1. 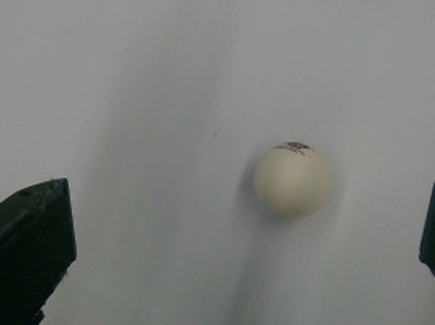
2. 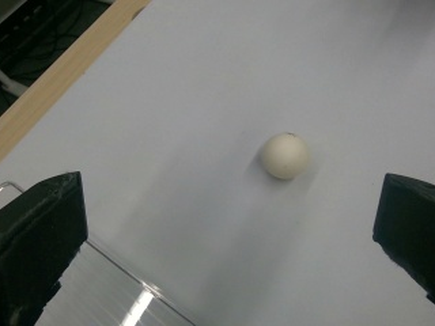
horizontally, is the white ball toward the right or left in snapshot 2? right
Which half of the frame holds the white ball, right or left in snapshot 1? right
